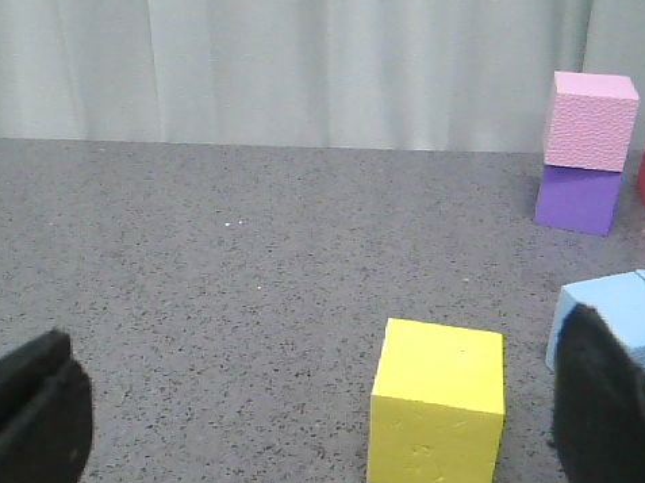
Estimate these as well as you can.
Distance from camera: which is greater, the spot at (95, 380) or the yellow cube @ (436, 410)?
The spot at (95, 380), I'd say.

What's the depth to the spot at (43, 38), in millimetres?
Looks like 696 mm.

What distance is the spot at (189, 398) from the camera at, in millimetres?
Estimated at 390 mm.

